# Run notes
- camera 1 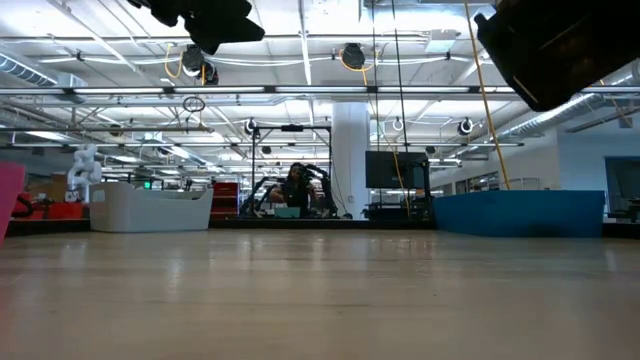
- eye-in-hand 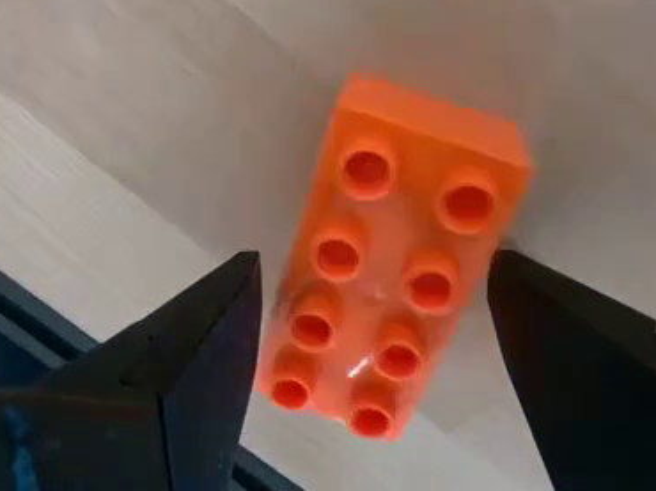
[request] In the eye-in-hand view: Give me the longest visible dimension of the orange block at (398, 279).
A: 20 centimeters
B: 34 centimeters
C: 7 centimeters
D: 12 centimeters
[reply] C
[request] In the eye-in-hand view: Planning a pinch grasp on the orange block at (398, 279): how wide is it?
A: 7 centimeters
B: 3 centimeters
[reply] B
